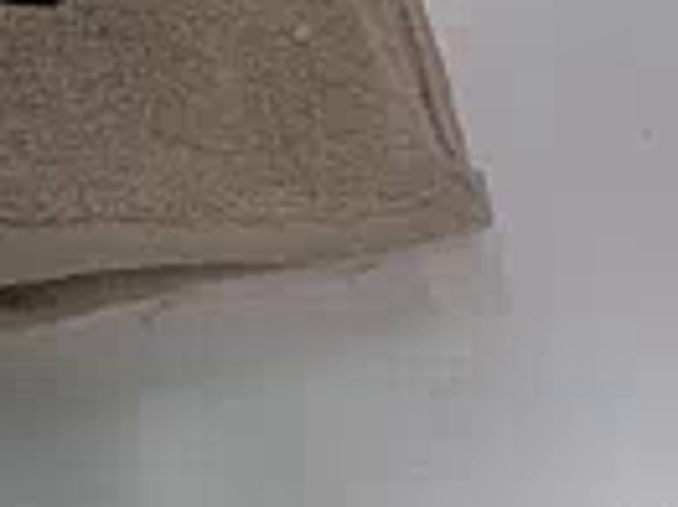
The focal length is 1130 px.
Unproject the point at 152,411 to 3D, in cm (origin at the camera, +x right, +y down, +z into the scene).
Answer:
(-4.0, 3.5, 25.8)

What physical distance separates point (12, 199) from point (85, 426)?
0.166 feet

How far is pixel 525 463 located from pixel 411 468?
0.107ft

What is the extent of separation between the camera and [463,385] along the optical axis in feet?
0.948

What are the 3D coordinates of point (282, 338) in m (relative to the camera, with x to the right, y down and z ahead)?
(-0.013, 0.021, 0.276)

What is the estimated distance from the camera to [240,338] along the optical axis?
0.272 m

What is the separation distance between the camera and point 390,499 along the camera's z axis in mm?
271

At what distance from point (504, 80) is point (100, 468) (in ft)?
0.527

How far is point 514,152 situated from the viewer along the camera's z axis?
32.2 cm

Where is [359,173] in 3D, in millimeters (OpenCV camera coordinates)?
(6, -20, 289)

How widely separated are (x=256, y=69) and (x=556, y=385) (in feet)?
0.375

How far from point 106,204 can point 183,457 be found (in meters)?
0.058

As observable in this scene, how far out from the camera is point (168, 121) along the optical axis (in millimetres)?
279

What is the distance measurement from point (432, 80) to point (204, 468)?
12.4 cm

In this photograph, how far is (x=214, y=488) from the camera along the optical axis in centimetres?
25.7

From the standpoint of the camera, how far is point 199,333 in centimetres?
26.9

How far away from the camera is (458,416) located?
0.285 meters

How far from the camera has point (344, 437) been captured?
0.893 ft
